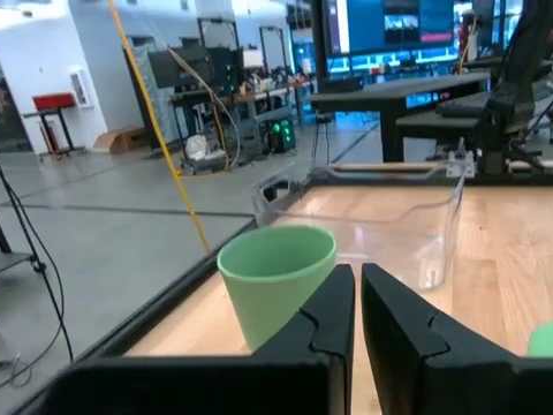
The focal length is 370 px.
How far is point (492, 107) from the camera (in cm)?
64.9
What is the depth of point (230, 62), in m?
4.59
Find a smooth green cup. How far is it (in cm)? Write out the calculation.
Location: (278, 261)
Endpoints: (233, 305), (312, 227)
Size in the image = √((312 − 233)² + (305 − 227)²) = 111 px
True size ≈ 8.8 cm
Distance from the camera = focal length × true size ÷ size in the image = 370 × 8.8 ÷ 111 = 29.3 cm
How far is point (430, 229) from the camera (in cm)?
40.2
